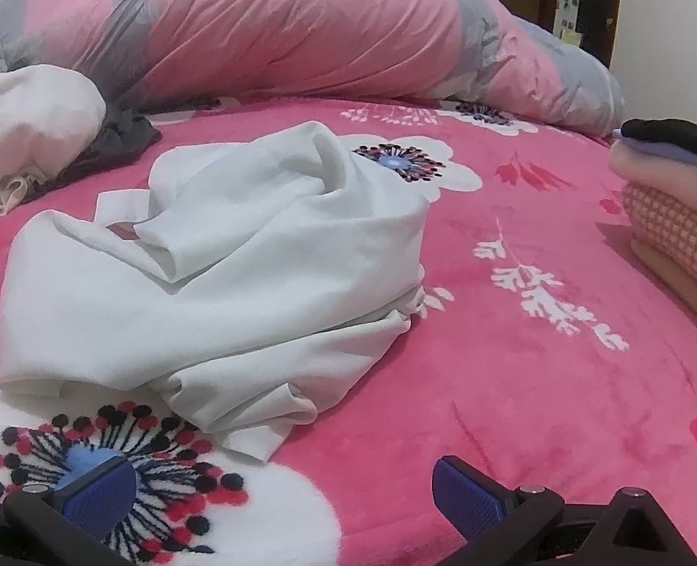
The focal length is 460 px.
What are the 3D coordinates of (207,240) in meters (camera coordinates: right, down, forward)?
(-0.078, -0.025, 0.255)

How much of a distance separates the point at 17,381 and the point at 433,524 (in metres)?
0.23

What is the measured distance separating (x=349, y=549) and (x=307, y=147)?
0.834ft

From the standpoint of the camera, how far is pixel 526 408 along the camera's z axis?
0.823 feet

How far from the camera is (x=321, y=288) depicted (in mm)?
237

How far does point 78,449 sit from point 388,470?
0.495 feet

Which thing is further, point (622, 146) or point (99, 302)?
point (622, 146)

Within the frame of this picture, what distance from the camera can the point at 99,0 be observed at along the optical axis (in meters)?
0.58

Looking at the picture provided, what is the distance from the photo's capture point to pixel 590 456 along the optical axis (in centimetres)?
22.3

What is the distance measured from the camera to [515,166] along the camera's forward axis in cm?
64.8

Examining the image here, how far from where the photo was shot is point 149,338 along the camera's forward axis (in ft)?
0.68

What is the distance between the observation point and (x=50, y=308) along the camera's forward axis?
0.22 m

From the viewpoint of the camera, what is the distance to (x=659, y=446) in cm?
23.1

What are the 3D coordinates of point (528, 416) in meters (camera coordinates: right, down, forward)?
(0.105, 0.072, 0.246)

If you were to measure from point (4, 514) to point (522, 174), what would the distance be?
671 mm

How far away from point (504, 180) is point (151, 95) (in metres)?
0.57

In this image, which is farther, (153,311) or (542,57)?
(542,57)

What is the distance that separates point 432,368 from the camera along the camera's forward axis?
0.894ft

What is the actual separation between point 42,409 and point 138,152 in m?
0.43

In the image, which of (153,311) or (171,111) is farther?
(171,111)

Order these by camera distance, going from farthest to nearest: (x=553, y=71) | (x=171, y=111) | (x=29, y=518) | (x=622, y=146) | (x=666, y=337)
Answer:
(x=553, y=71) > (x=171, y=111) > (x=622, y=146) > (x=666, y=337) > (x=29, y=518)

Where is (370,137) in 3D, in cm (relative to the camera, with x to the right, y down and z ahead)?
(3.6, -21.2, 66.1)

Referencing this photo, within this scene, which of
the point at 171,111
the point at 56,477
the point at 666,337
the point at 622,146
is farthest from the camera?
the point at 171,111
